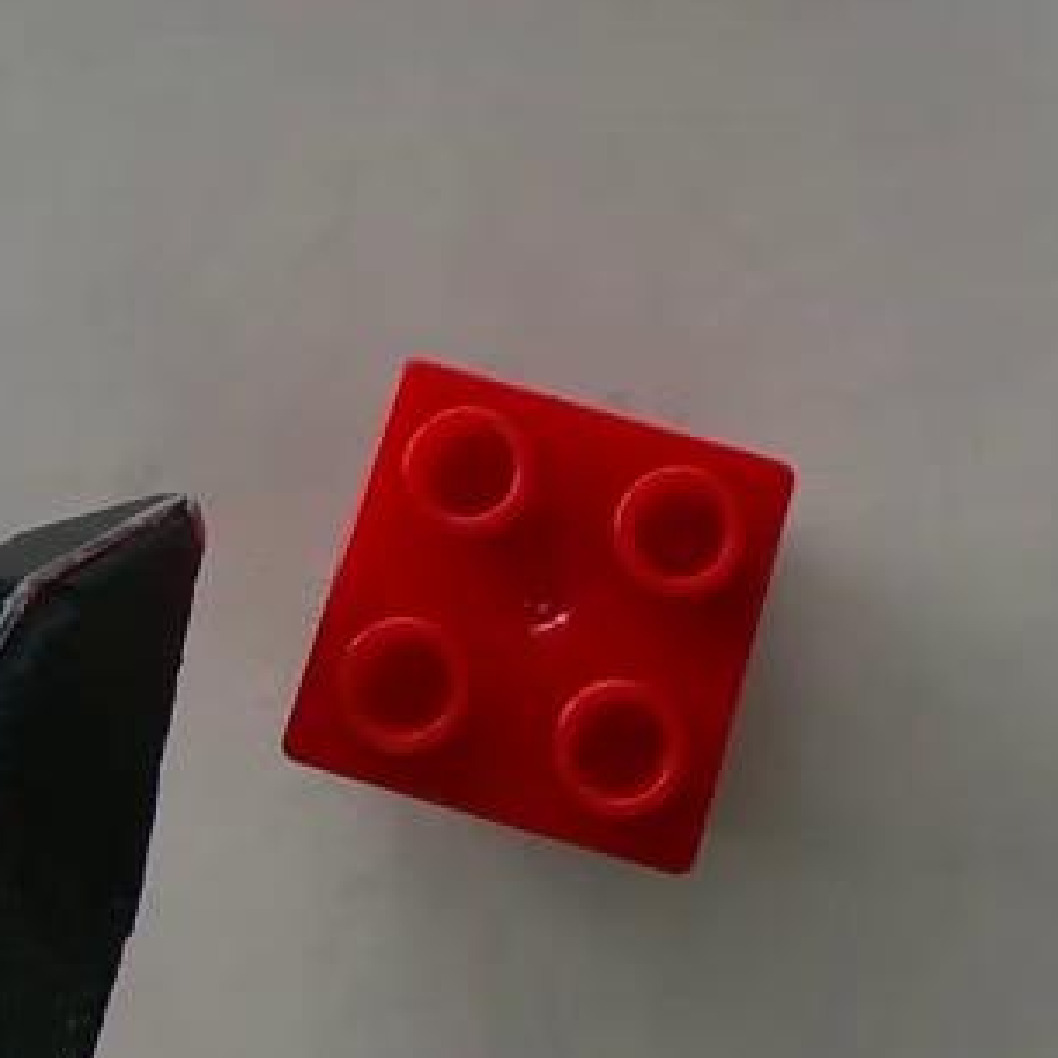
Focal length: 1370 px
What's the grasp width for the small red studded plastic cube? Give it in m. Digits only.
=> 0.032
